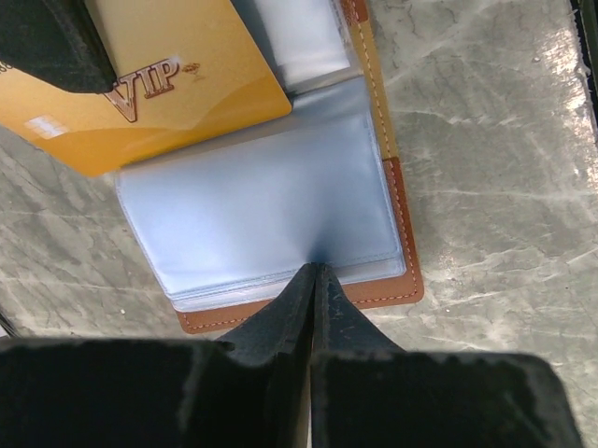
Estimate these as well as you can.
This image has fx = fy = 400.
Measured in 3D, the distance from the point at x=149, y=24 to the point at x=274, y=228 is 0.069 m.
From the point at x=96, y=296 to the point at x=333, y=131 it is 0.142 m.
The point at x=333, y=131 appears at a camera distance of 0.122 m.
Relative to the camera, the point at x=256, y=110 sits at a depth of 0.127 m.
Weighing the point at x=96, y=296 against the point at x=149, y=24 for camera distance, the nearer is the point at x=149, y=24.
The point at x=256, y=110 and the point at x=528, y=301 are 0.121 m apart.
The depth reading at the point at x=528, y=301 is 0.145 m.
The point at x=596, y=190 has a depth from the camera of 0.124 m.
